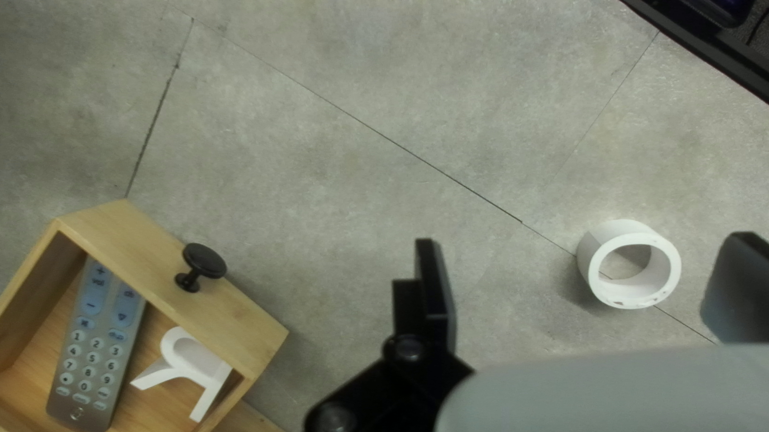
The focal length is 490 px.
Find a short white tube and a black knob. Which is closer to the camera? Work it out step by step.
Short white tube: at (647, 296), depth ≈ 39.6 cm
Black knob: at (204, 261), depth ≈ 32.6 cm
Comparison: 32.6 < 39.6
Answer: black knob
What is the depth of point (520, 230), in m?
0.400
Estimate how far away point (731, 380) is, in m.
0.076
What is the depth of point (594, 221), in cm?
39.0
